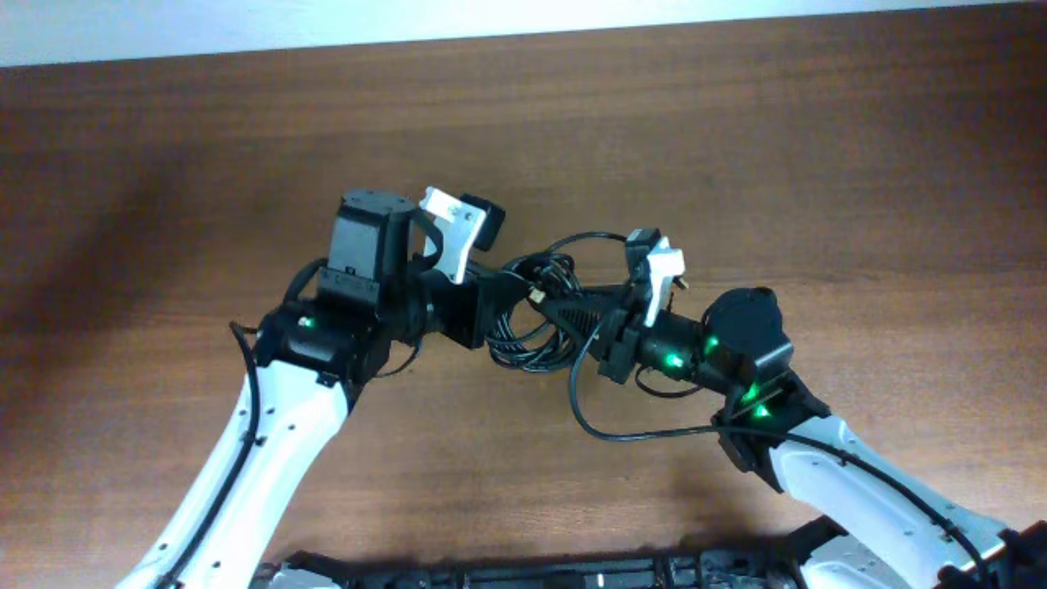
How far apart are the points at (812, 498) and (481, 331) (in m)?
0.30
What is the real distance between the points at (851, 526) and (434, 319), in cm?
36.4
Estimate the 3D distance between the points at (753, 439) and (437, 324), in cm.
28.3
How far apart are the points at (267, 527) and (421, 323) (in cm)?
21.9
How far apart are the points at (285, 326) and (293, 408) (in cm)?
6.8
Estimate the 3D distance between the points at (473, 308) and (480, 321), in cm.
1.3
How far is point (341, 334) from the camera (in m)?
0.53
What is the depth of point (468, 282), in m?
0.65
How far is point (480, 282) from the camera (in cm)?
64.3
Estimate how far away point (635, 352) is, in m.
0.69
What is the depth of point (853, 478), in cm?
54.1
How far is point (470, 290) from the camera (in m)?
0.65
